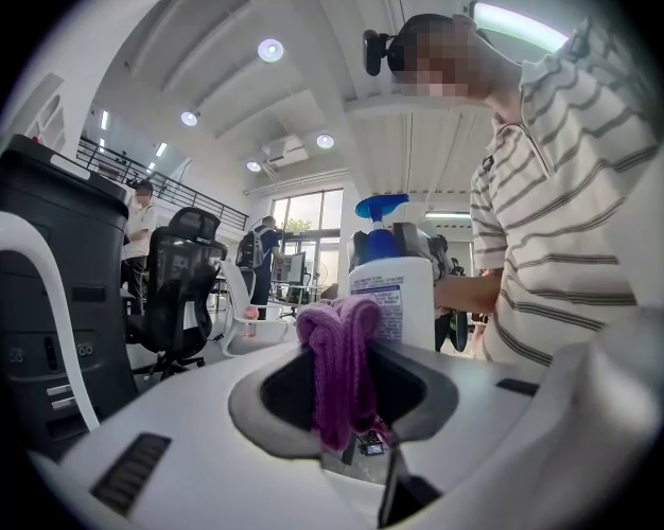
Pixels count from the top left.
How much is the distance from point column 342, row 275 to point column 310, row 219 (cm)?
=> approximately 240.5 cm
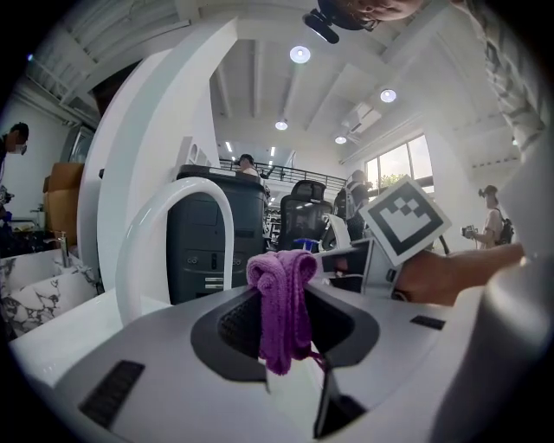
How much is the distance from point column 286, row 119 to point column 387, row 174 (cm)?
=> approximately 491.6 cm
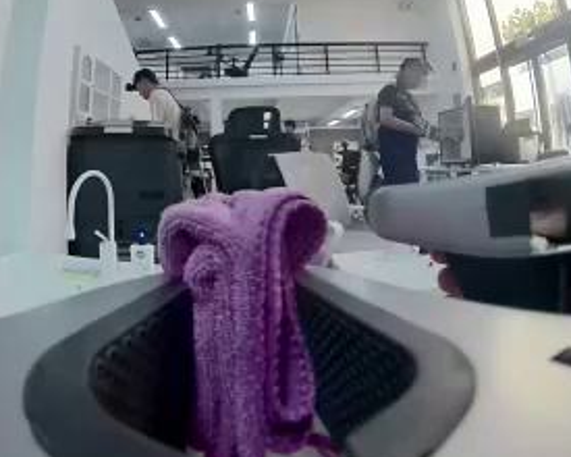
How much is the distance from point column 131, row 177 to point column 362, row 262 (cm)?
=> approximately 103.0 cm
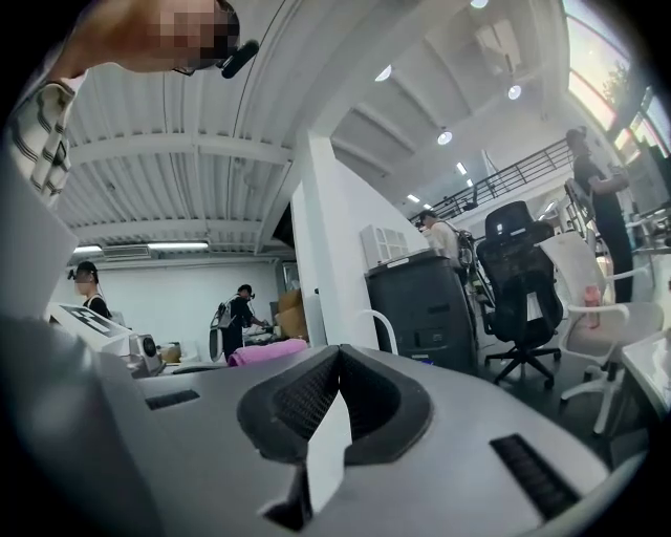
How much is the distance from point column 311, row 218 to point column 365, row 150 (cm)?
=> approximately 533.7 cm
